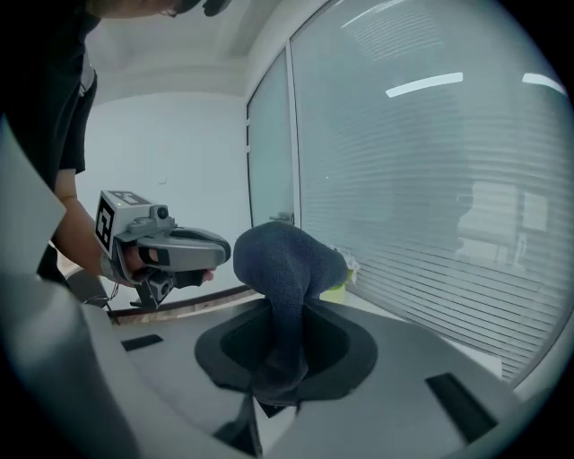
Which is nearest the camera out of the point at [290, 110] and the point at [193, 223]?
The point at [290, 110].

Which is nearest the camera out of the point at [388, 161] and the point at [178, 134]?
The point at [388, 161].

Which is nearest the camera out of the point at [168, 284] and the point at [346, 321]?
The point at [346, 321].

